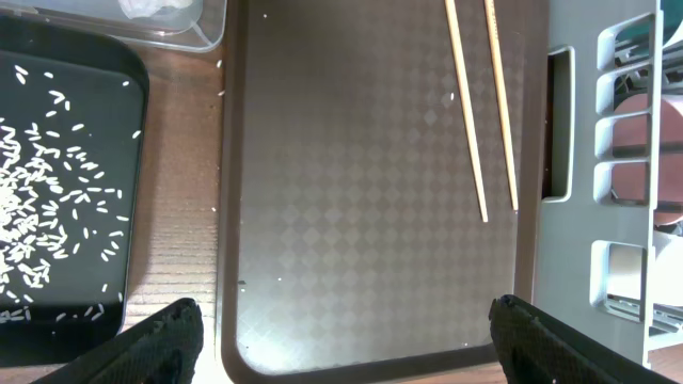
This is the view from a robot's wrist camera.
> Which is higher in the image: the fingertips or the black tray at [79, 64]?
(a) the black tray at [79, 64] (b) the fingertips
(a)
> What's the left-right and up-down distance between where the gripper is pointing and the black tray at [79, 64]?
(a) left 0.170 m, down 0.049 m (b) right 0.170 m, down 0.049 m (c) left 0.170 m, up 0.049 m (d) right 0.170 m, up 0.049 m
(c)
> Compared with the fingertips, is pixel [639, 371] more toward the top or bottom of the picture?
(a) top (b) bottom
(b)
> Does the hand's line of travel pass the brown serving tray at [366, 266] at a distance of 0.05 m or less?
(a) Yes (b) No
(b)
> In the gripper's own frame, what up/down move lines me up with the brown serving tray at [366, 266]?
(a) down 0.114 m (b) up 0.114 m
(a)
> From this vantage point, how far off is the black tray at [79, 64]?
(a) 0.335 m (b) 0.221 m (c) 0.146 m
(b)
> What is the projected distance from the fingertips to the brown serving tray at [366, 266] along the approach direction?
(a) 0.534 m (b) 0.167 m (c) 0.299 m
(b)
